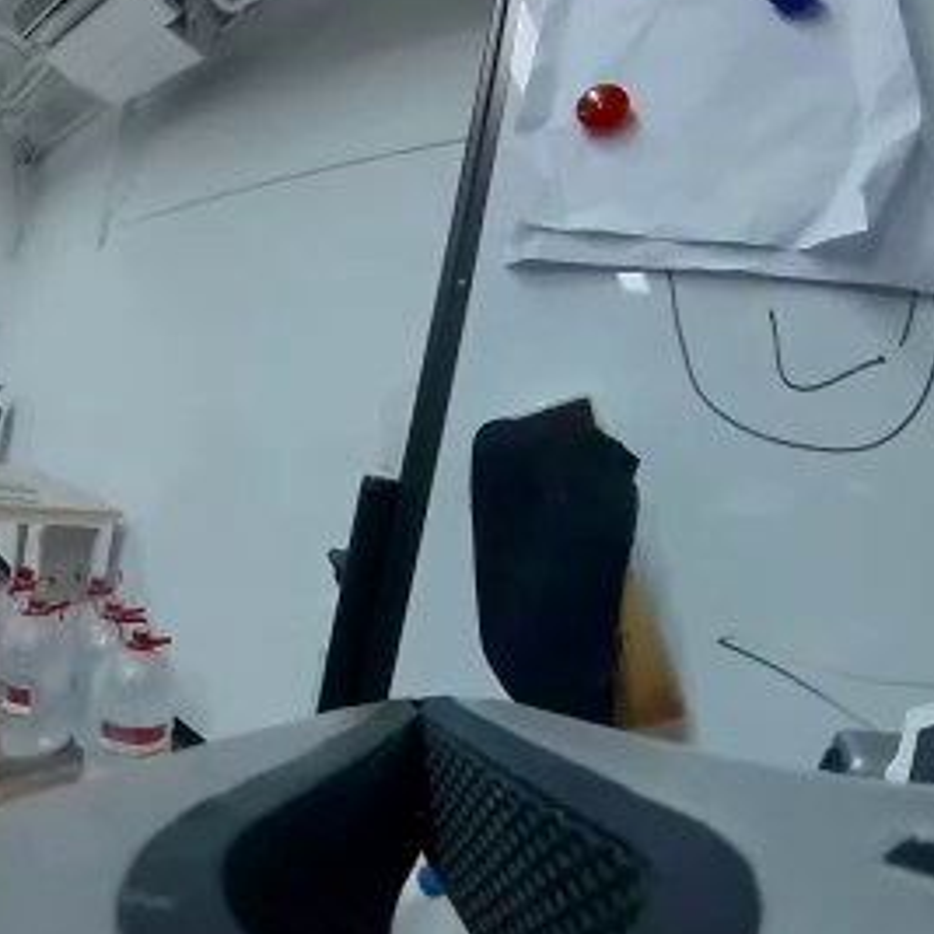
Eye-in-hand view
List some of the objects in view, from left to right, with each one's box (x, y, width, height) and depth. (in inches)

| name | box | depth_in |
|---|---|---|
| clear plastic water jug | [84, 626, 91, 147] | 53.2 |
| black cloth | [472, 402, 168, 322] | 7.8 |
| red round magnet | [577, 84, 56, 52] | 9.7 |

